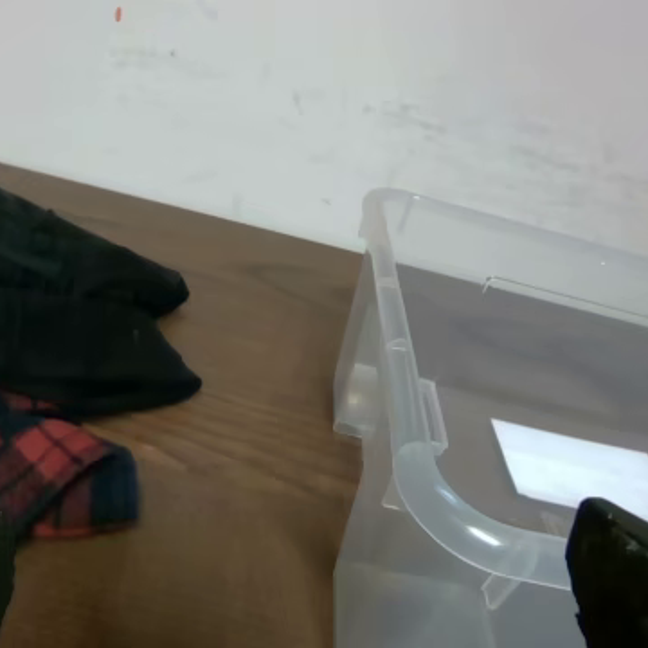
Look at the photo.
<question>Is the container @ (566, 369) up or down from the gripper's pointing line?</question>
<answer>down</answer>
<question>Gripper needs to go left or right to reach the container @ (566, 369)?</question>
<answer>right</answer>
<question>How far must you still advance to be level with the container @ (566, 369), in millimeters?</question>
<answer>291</answer>
